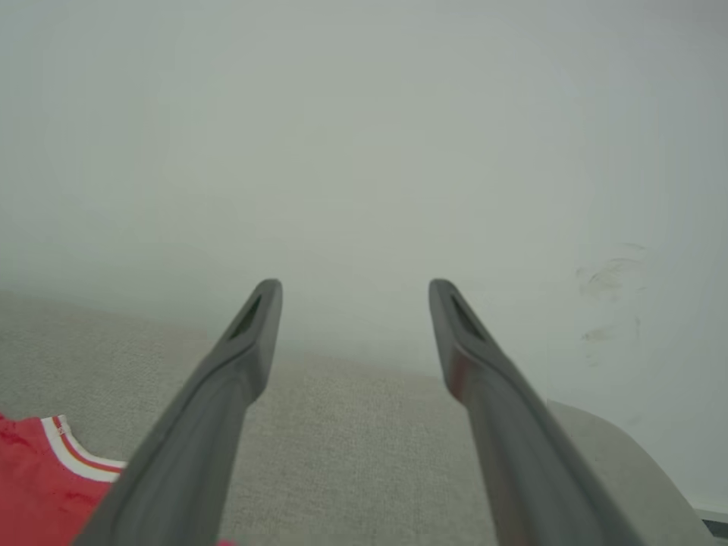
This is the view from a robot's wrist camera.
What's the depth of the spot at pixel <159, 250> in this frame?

633 millimeters.

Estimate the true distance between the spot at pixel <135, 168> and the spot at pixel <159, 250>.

140 millimeters.

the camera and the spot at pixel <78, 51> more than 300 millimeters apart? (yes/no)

Yes.

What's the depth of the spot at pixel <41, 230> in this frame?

652 millimeters.

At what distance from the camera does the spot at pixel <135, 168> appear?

587 millimeters.

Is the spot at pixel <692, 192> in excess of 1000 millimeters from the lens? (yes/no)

No.

